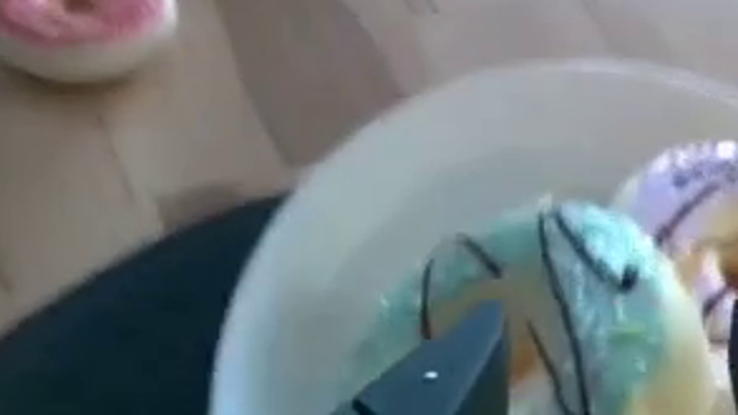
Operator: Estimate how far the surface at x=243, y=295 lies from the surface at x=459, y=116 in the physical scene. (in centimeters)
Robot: The distance from the surface at x=459, y=116 to the surface at x=243, y=295 is 7.8 centimeters.
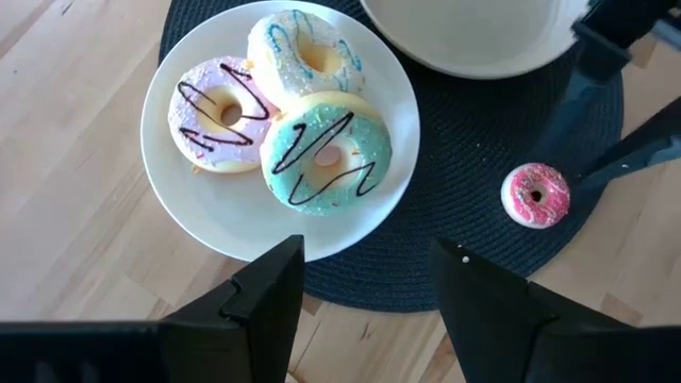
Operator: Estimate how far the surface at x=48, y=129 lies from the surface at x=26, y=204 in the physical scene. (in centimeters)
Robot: The distance from the surface at x=26, y=204 to the surface at x=48, y=129 is 5.8 centimeters.
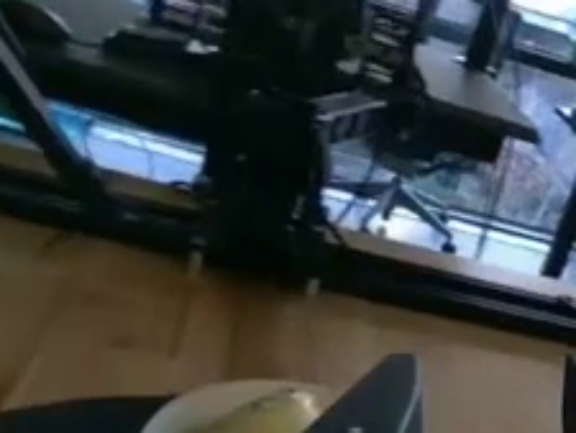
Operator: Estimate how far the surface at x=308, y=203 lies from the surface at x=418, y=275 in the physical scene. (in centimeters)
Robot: The distance from the surface at x=418, y=275 to the surface at x=308, y=203 is 14.8 centimeters.
